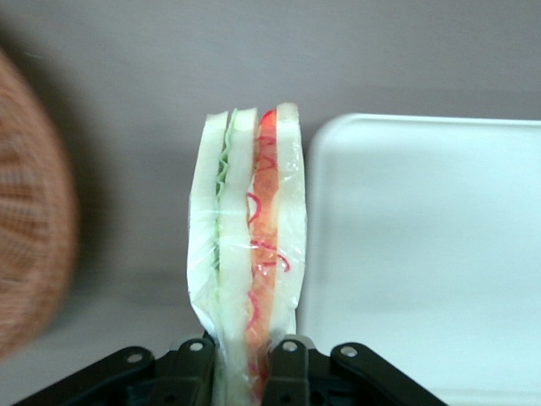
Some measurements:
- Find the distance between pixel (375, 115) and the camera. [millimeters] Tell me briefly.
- Measured from the camera, pixel (375, 115) is 250 millimeters away.
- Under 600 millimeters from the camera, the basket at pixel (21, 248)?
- yes
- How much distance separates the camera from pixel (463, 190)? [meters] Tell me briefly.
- In this image, the depth of pixel (463, 190) is roughly 0.266 meters.
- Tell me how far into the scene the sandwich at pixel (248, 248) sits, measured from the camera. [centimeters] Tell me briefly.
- The estimated depth of the sandwich at pixel (248, 248) from the camera is 13.3 centimeters.
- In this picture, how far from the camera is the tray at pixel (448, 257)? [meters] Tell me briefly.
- The tray at pixel (448, 257) is at a depth of 0.282 meters.
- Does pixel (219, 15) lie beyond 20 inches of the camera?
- no
